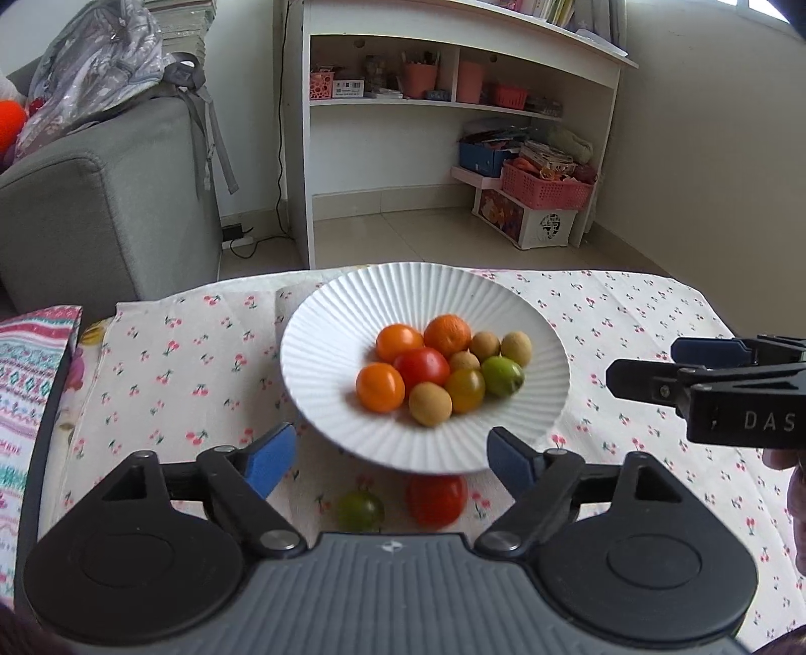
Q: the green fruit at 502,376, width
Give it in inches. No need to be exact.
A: 1 in
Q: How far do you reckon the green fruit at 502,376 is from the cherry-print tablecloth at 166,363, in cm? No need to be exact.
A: 28 cm
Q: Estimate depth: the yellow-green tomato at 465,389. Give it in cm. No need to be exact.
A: 24 cm
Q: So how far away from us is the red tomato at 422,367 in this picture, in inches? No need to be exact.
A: 10 in
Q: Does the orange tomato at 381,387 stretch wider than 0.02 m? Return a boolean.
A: true
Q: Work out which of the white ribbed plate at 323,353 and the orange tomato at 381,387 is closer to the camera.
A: the orange tomato
